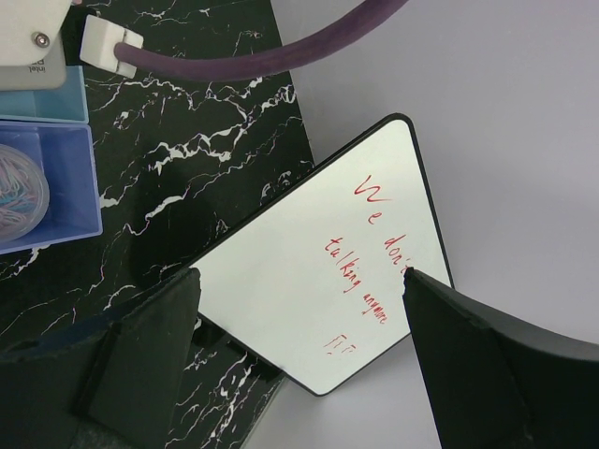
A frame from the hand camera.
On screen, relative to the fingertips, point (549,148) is higher.
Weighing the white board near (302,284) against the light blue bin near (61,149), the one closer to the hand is the light blue bin.
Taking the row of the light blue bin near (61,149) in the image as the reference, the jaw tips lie below it.
